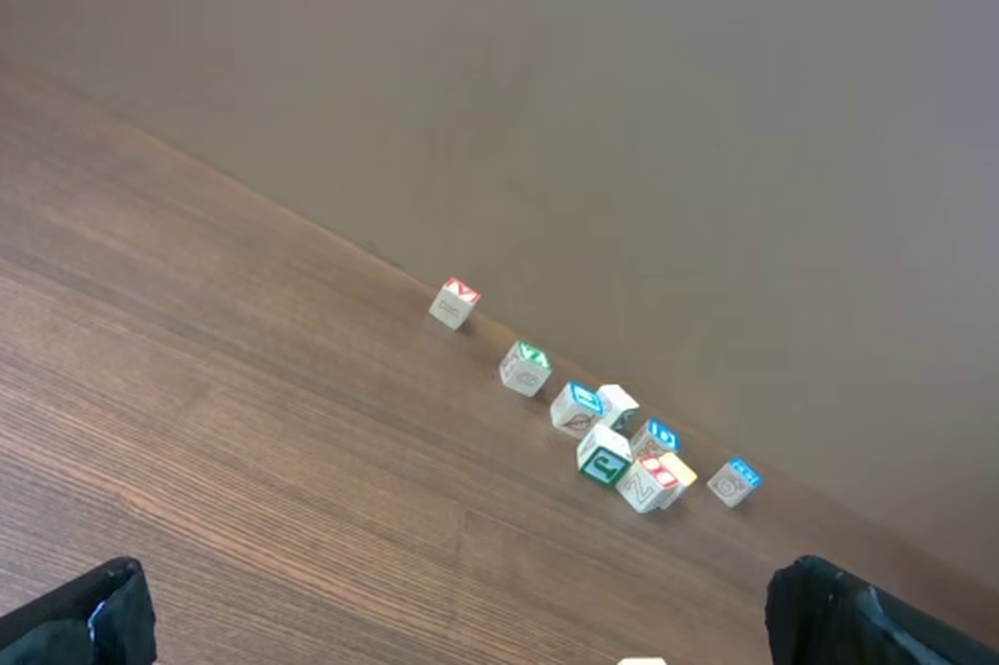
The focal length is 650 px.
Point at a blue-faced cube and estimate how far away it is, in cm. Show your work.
Position in the image: (601, 449)
Edge pixels: (584, 442), (625, 470)
Size in the image = √((625 − 584)² + (470 − 442)²) = 50 px
Physical size ≈ 3.8 cm
Depth = focal length × physical size ÷ size in the image = 650 × 3.8 ÷ 50 = 49.4 cm
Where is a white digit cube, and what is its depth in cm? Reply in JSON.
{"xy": [525, 363], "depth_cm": 53.6}
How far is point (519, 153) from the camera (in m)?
0.57
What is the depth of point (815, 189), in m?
0.57
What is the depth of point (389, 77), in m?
0.55
